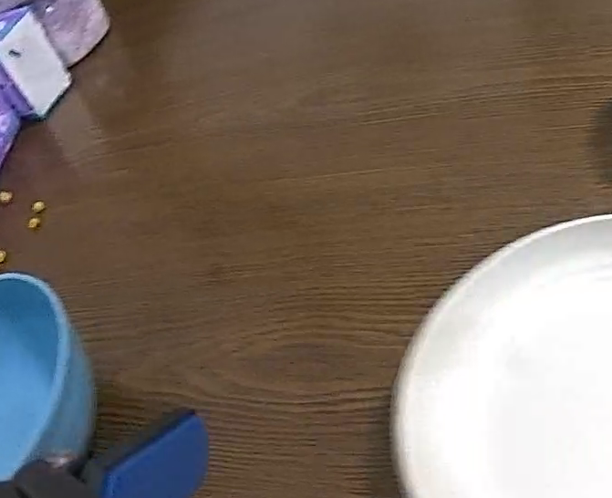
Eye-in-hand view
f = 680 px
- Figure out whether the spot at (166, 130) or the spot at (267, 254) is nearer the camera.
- the spot at (267, 254)
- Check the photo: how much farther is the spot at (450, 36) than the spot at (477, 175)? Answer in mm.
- 109 millimeters
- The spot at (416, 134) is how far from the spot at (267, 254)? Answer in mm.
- 132 millimeters
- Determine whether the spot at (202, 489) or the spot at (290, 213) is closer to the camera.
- the spot at (202, 489)
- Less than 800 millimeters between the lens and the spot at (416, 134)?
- yes
